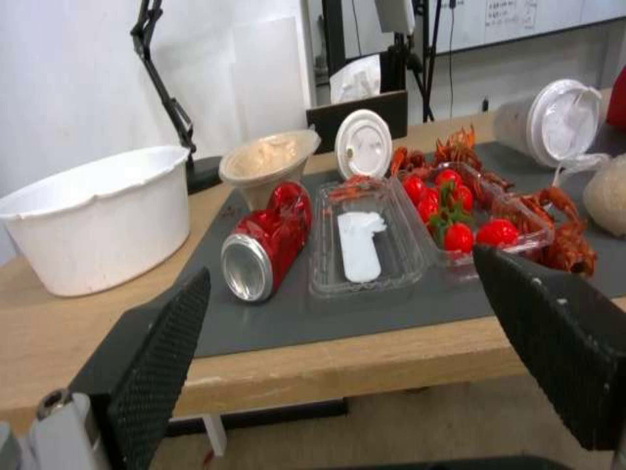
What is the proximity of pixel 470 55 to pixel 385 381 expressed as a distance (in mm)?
2873

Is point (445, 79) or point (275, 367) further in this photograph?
point (445, 79)

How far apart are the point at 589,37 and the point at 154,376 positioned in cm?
355.9

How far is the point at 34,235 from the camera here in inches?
13.55

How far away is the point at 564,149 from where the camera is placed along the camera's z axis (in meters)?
0.421

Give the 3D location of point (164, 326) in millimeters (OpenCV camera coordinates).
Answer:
(-39, 17, 86)

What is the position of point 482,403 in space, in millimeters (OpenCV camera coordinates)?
(584, 414, 1086)

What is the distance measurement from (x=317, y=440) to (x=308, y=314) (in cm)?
90.7

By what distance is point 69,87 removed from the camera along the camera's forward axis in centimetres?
80.7

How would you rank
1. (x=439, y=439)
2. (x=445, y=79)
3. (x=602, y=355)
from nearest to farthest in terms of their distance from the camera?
(x=602, y=355), (x=439, y=439), (x=445, y=79)

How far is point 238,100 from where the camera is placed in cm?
80.6

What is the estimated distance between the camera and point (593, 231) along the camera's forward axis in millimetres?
307

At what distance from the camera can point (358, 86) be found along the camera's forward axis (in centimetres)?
74.3

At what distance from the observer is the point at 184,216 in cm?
45.1

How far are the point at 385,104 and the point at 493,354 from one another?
567 mm

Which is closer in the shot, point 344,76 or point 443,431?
point 344,76

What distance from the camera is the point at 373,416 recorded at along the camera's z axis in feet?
3.641

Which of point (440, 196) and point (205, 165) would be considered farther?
point (205, 165)

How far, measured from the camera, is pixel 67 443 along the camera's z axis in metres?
0.058

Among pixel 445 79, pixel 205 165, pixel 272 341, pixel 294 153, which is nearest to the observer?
pixel 272 341

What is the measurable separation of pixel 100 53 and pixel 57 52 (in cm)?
10.3

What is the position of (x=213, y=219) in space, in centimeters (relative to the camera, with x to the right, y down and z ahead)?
(-15.6, -2.5, 51.9)

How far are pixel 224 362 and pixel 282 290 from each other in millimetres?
84
